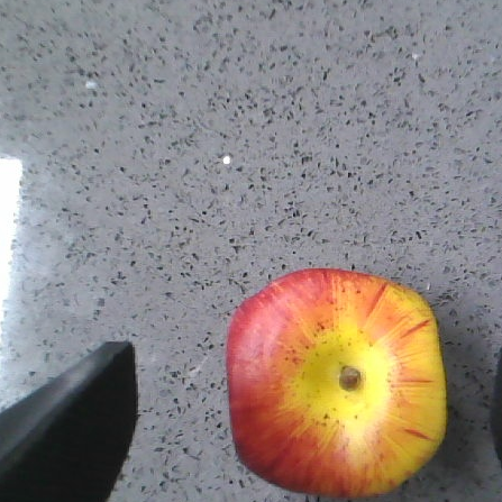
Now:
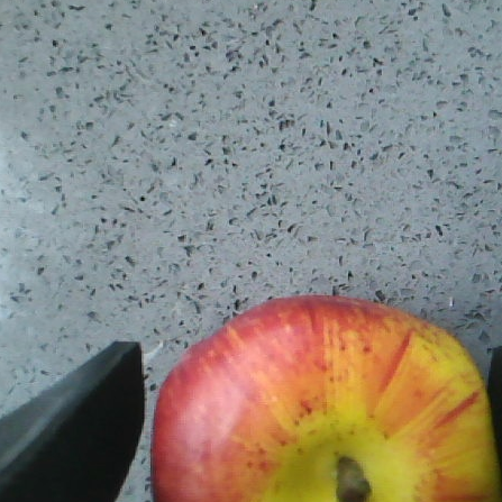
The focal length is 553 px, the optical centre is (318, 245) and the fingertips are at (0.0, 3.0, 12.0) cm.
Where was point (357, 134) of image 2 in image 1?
[358, 166]
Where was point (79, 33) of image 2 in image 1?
[161, 98]
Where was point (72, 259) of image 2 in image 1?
[155, 255]
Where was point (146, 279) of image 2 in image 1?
[206, 269]
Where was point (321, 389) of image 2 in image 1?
[330, 315]
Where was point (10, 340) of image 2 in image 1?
[111, 312]
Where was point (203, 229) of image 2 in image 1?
[247, 234]
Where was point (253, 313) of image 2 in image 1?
[287, 274]
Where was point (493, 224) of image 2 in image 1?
[459, 230]
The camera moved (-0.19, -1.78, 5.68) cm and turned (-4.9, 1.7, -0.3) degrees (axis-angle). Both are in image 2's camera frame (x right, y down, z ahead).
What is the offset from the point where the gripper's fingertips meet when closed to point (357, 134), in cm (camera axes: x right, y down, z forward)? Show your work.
Match in image 1: (358, 166)
Lens distortion: small
Corrected for the turn = (358, 166) rotated by (4.9, -1.7, 0.3) degrees = (343, 117)
Parallax in y = 117 - 134 = -17 px
Pixels from centre = 117 - 245 = -128 px
Depth = (focal length × move down - pixels from centre × move ahead) / parallax = (553 × (-1.78) - (-128) × 5.68) / (-17) = (-984.34 - (-727.04)) / (-17) = -257.3 / (-17) = 15.1 cm
Right of the camera = (x - centre x) × depth / focal length = (357 - 318) × 15.1 / 553 = 1.1 cm
Down from the camera = (y - centre y) × depth / focal length = (134 - 245) × 15.1 / 553 = -3.0 cm
From the fingertips = (right, down, depth) - fingertips = (1.1, -3.0, 15.1) - (0.0, 3.0, 12.0) = (1.1, -6.0, 3.1) cm
Between the fingers? no
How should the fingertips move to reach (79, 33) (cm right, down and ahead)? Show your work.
Match in image 1: (161, 98)
Lens distortion: small
Corrected for the turn = (161, 98) rotated by (4.9, -1.7, 0.3) degrees = (139, 44)
Parallax in x = 139 - 79 = 60 px
Pixels from centre = 139 - 318 = -179 px
Depth = (focal length × move right - pixels from centre × move ahead) / parallax = (553 × (-0.19) - (-179) × 5.68) / 60 = (-105.07 - (-1016.72)) / 60 = 911.65 / 60 = 15.2 cm
Right of the camera = (x - centre x) × depth / focal length = (79 - 318) × 15.2 / 553 = -6.6 cm
Down from the camera = (y - centre y) × depth / focal length = (33 - 245) × 15.2 / 553 = -5.8 cm
From the fingertips = (right, down, depth) - fingertips = (-6.6, -5.8, 15.2) - (0.0, 3.0, 12.0) = (-6.6, -8.8, 3.2) cm
Between the fingers? no
